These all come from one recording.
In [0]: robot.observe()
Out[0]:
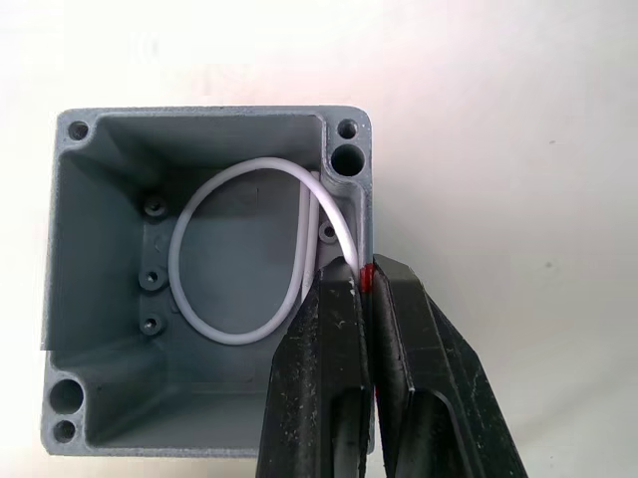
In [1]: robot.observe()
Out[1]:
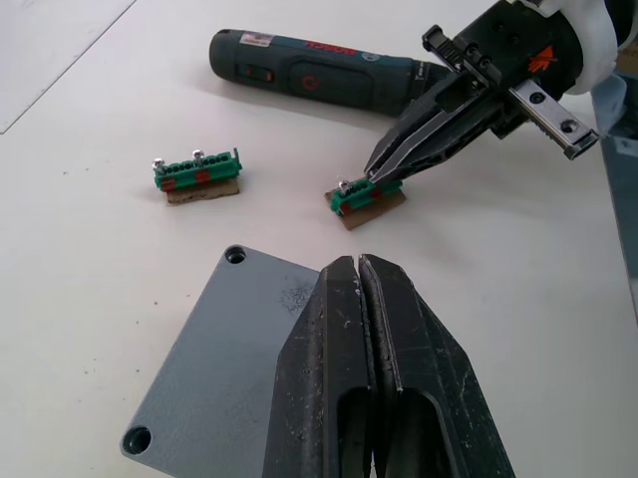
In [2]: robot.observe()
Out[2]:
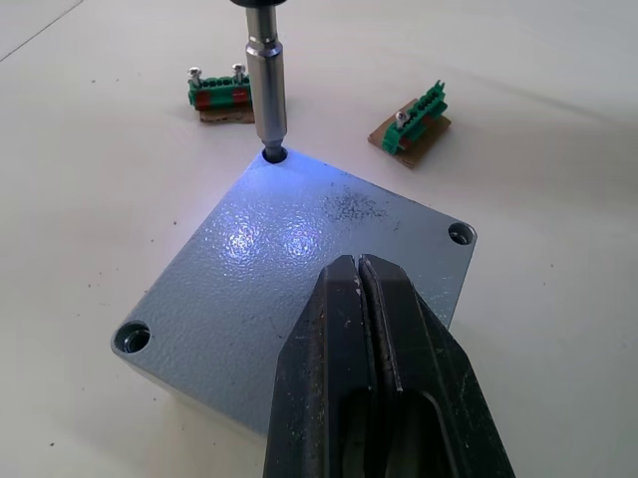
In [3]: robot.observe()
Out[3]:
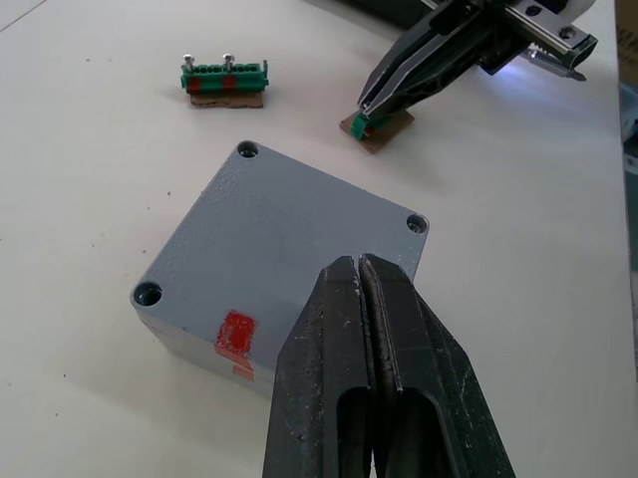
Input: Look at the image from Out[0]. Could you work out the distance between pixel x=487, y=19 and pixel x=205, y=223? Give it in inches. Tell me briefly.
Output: The actual distance between pixel x=487, y=19 and pixel x=205, y=223 is close to 4.7 in.
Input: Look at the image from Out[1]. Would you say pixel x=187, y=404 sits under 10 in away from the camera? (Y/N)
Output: Y.
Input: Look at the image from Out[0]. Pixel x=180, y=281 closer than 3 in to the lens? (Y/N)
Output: N.
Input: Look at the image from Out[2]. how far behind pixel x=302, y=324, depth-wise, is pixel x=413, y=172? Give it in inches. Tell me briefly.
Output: Relative to pixel x=302, y=324, pixel x=413, y=172 is further back by 4.7 in.
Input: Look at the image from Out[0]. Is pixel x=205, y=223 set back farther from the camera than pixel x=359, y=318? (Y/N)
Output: Y.
